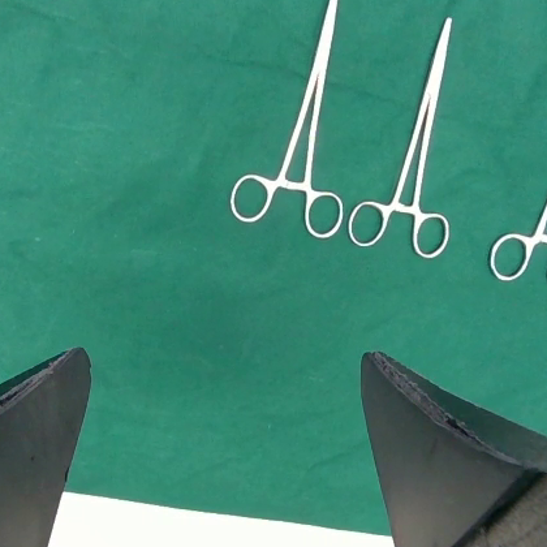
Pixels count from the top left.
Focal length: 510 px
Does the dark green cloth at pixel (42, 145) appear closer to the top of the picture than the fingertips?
Yes.
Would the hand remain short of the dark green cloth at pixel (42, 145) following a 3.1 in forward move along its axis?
Yes.
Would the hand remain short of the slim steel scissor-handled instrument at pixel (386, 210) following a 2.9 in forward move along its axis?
Yes.
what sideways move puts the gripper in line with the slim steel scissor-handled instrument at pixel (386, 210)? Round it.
Right: 9 cm.
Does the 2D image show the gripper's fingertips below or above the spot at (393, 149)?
Below.
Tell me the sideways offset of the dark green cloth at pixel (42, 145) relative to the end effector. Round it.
Left: 11 cm.
